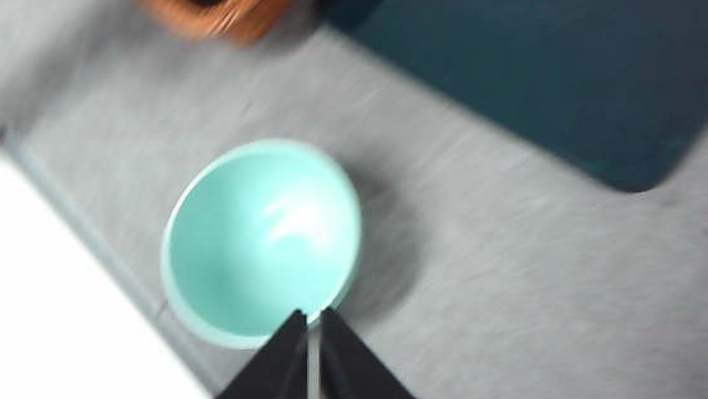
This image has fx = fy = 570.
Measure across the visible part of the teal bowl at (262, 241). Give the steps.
Actual size ≈ 12.1 cm
Edge pixels: (164, 284), (357, 197)
Size in pixels = sqrt((357 - 164)^2 + (284 - 197)^2) = 212 px
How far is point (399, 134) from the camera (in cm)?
38.2
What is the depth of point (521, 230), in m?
0.333
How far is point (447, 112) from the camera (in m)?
0.376
